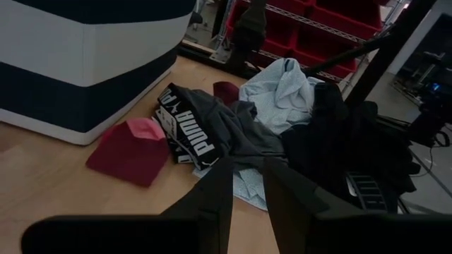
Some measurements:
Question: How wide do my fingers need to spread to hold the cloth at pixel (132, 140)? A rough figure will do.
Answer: 85 millimetres.

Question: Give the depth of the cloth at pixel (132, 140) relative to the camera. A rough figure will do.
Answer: 298 millimetres.

